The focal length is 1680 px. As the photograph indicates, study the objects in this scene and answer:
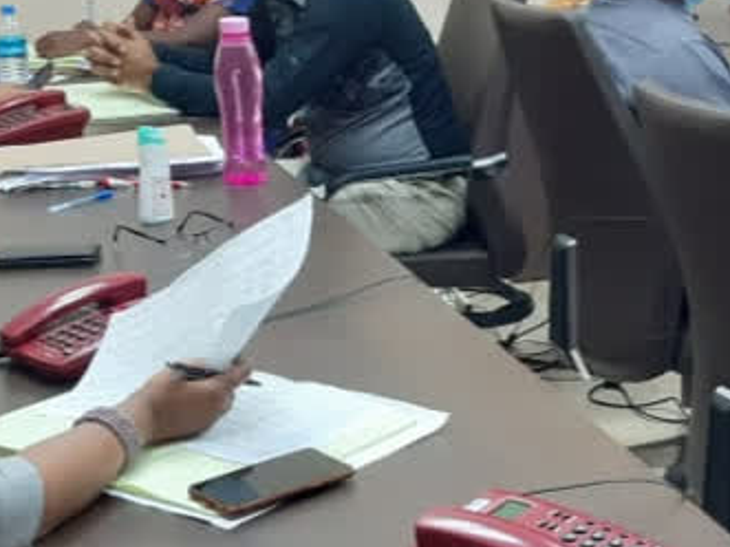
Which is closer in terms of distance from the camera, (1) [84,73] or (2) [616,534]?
(2) [616,534]

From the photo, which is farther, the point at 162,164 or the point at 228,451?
the point at 162,164

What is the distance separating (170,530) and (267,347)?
493 millimetres

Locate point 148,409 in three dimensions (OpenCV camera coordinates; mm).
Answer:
(-212, 133, 1642)

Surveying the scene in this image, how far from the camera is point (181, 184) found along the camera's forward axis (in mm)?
2877

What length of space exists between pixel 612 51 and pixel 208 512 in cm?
170

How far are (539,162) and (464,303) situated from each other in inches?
38.2

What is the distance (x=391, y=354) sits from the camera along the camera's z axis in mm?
1948

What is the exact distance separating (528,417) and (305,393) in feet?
0.78

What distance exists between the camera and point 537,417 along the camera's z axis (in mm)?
1730

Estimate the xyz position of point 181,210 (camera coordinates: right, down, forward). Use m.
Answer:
(-0.29, -0.10, 2.70)

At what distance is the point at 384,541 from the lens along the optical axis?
1462 millimetres

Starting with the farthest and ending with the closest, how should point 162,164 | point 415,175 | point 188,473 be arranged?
point 415,175 > point 162,164 > point 188,473

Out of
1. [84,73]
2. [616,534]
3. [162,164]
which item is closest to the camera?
[616,534]

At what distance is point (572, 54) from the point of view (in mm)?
2795

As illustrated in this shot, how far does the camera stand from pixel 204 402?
65.8 inches

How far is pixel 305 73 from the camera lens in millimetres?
3348

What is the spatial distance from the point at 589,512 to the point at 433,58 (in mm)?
2128

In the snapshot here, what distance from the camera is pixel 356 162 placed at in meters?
3.51

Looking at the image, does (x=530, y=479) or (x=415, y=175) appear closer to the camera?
(x=530, y=479)

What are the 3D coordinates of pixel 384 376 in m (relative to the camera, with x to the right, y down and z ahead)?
(0.02, 0.11, 1.87)

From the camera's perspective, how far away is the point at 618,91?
2.82m

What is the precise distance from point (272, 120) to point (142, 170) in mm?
815
